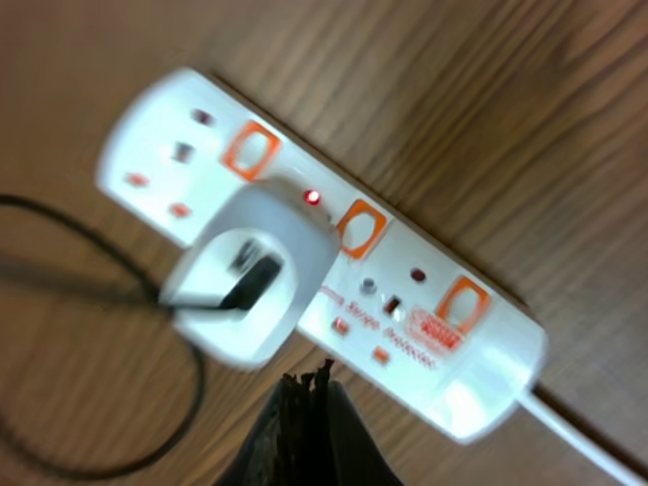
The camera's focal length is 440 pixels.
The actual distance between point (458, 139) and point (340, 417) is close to 15 cm.
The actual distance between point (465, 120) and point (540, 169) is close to 4 cm.
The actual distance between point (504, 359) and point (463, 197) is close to 7 cm.
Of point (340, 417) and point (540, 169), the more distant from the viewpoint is point (540, 169).
